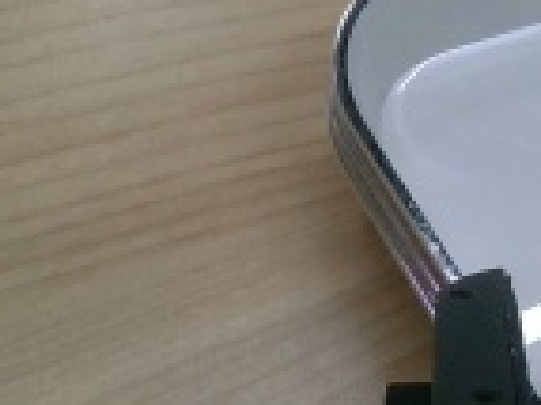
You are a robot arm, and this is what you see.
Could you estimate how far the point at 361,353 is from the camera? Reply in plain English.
From where the picture was taken, the point at 361,353 is about 13.9 cm away.
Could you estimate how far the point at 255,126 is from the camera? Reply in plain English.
From where the picture was taken, the point at 255,126 is about 16.7 cm away.
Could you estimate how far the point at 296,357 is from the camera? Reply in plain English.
From where the picture was taken, the point at 296,357 is about 13.9 cm away.
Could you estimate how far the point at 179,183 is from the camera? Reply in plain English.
From where the picture was taken, the point at 179,183 is about 15.9 cm away.
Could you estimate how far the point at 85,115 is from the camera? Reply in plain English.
From where the picture was taken, the point at 85,115 is about 16.8 cm away.
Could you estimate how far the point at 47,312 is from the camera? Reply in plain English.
From where the picture was taken, the point at 47,312 is about 14.5 cm away.
